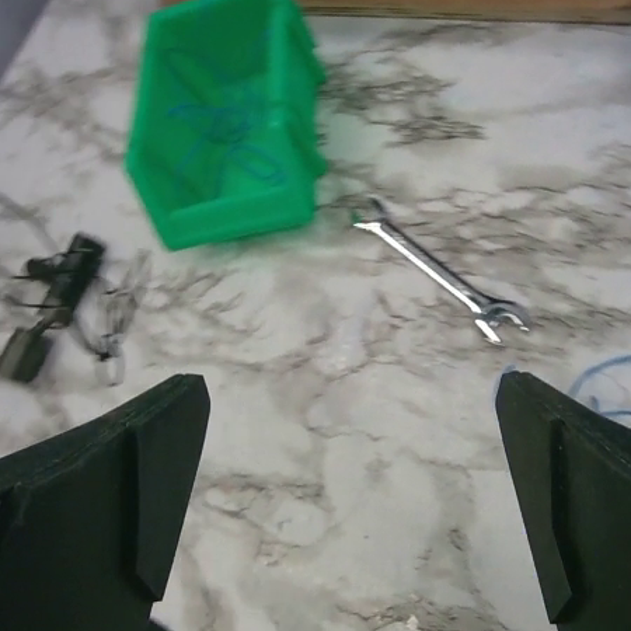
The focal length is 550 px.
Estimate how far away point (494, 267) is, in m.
0.351
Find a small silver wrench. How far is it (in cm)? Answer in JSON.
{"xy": [490, 310], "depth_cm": 34.0}
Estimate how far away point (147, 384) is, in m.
0.406
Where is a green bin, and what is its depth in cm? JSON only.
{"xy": [225, 163], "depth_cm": 44.7}
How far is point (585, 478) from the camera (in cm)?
9.0
